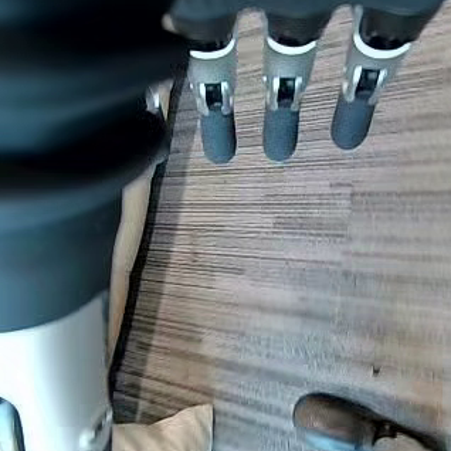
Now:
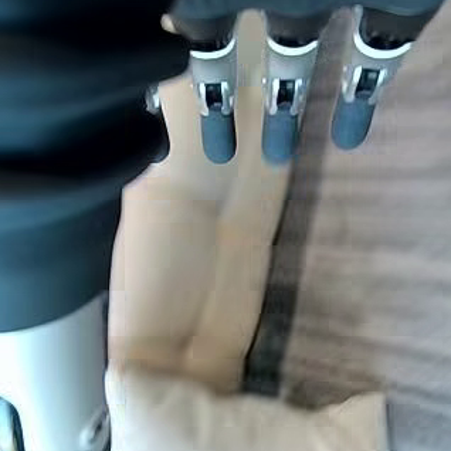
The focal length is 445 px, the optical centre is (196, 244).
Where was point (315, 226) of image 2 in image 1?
[173, 250]
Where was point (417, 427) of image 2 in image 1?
[235, 431]
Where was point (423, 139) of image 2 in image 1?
[252, 174]
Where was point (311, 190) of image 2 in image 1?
[170, 218]
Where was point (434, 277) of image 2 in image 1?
[254, 298]
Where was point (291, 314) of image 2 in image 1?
[150, 331]
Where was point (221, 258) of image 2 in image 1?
hidden
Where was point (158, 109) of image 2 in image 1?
on the gripper
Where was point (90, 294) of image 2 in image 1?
on the gripper
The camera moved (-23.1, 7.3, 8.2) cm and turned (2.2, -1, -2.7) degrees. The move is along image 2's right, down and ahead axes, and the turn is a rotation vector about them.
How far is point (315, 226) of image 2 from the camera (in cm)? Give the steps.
Same point in image 1: (173, 250)
Lens distortion: small
Corrected for the turn = (173, 250) rotated by (-2.2, 1, 2.7) degrees = (180, 266)
Disparity in x = 180 - 315 = -135 px
Pixels from centre = 180 - 196 = -16 px
Depth = (focal length * move right - pixels from centre * move ahead) / disparity = (445 * (-23.1) - (-16) * 8.2) / (-135) = (-10279.5 - (-131.2)) / (-135) = -10148.3 / (-135) = 75.2 cm
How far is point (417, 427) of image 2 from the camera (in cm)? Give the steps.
Same point in image 1: (235, 431)
Lens distortion: small
Corrected for the turn = (235, 431) rotated by (-2.2, 1, 2.7) degrees = (234, 454)
Disparity in x = 234 - 417 = -183 px
Pixels from centre = 234 - 196 = 38 px
Depth = (focal length * move right - pixels from centre * move ahead) / disparity = (445 * (-23.1) - 38 * 8.2) / (-183) = (-10279.5 - 311.6) / (-183) = -10591.1 / (-183) = 57.9 cm
